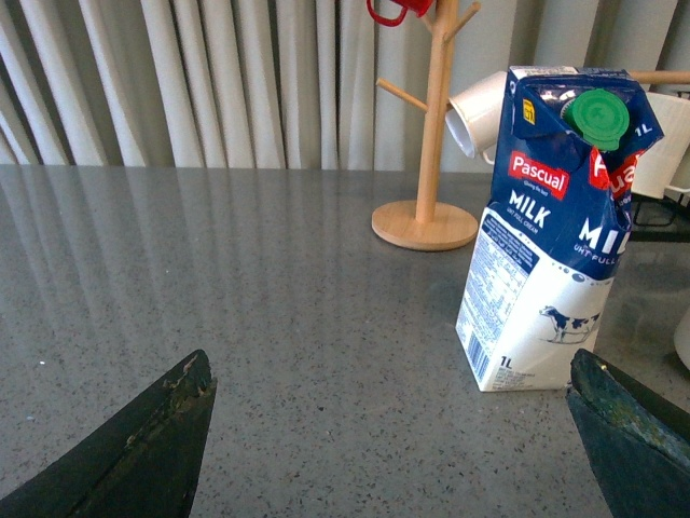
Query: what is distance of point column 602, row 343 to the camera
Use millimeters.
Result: About 347 millimeters from the camera.
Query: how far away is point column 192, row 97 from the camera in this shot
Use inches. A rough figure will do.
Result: 27 inches or so.
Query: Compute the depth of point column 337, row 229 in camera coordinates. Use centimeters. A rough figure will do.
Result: It's roughly 54 centimeters from the lens.
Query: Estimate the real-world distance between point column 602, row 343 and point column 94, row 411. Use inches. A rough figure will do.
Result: About 15 inches.
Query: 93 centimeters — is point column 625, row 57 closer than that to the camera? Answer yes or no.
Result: Yes.
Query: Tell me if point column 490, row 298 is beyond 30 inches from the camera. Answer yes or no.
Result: No.
